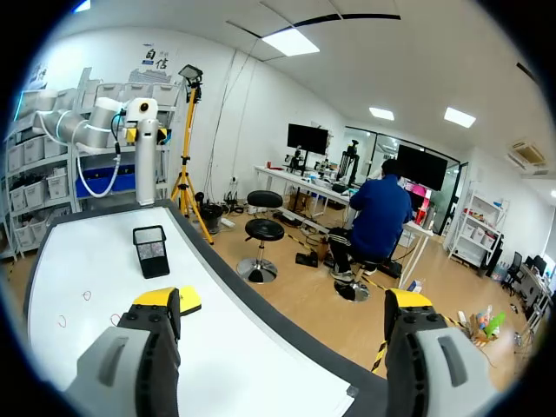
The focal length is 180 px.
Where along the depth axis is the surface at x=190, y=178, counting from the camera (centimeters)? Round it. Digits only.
243
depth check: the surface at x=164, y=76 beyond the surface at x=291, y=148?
No
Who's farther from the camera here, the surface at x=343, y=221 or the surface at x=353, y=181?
surface at x=353, y=181
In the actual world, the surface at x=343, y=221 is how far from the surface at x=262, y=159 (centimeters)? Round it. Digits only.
197
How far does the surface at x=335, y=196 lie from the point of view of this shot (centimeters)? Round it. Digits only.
175
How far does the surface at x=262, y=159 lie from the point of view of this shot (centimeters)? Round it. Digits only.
336
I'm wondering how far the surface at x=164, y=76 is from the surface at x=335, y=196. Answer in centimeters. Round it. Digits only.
237
